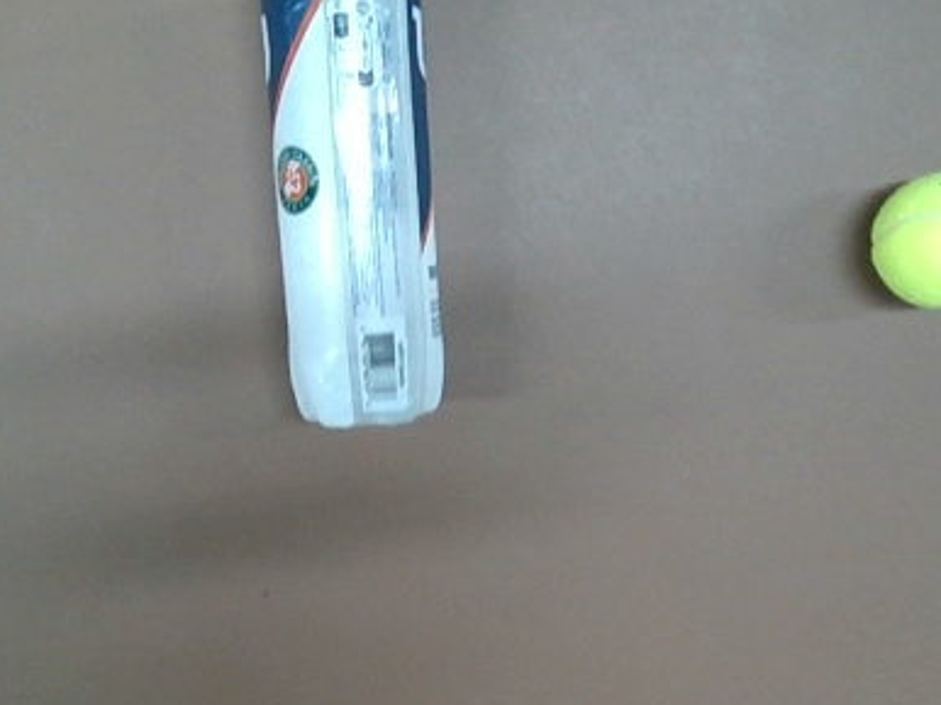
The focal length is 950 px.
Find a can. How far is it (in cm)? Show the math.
Location: (342, 6)
Edge pixels: (274, 190), (429, 181)
Size in pixels = sqrt((429 - 274)^2 + (190 - 181)^2) = 155 px
True size ≈ 7.1 cm
Depth = focal length * true size / size in pixels = 950 * 7.1 / 155 = 43.5 cm
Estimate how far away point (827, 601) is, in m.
0.54
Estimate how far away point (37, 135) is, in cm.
47.8
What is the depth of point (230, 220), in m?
0.49
